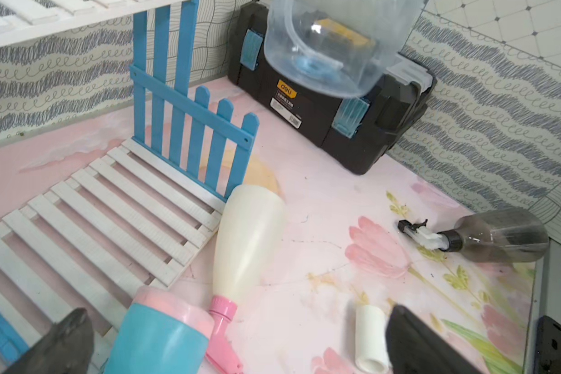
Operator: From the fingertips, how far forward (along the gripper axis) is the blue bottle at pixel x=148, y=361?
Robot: approximately 8.9 cm
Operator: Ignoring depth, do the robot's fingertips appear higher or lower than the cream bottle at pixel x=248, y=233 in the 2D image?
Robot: lower
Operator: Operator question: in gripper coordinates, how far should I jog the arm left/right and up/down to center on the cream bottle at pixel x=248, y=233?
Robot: 1.1 cm right, 16.5 cm down
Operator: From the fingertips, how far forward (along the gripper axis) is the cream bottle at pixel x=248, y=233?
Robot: approximately 22.8 cm
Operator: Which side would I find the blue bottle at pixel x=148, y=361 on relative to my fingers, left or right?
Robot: left
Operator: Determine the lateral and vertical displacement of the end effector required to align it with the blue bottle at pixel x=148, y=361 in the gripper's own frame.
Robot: 7.4 cm left, 17.0 cm down
